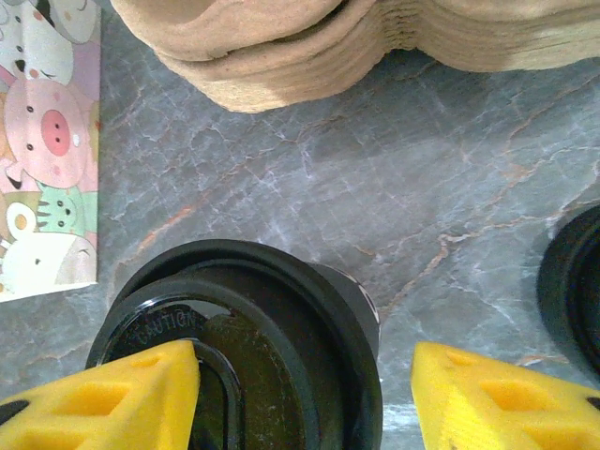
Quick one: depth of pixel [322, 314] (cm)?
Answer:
Approximately 9.3 centimeters
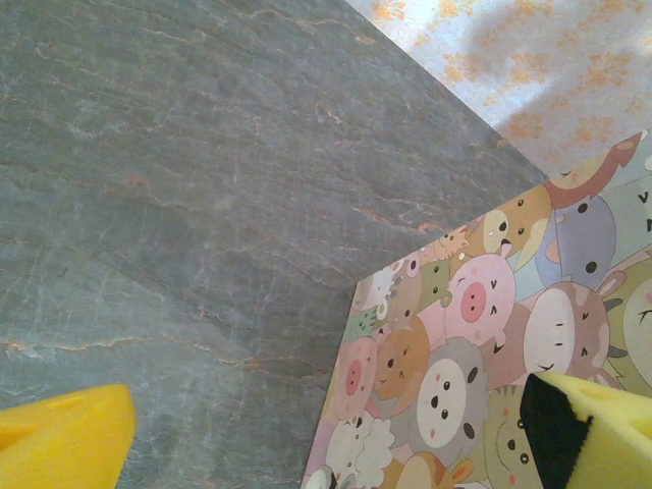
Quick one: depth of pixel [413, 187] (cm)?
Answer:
Approximately 50.4 centimeters
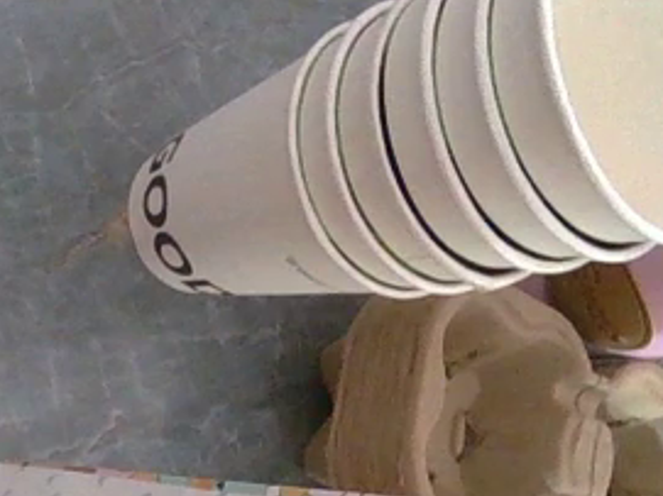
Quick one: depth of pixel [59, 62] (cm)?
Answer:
Approximately 35.9 centimeters
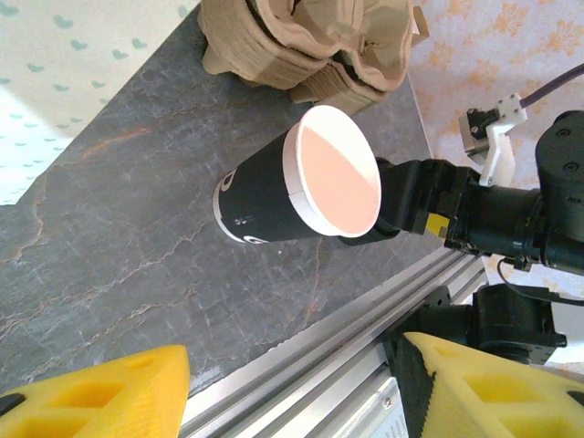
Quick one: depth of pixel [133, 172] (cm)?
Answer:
Approximately 25.0 centimeters
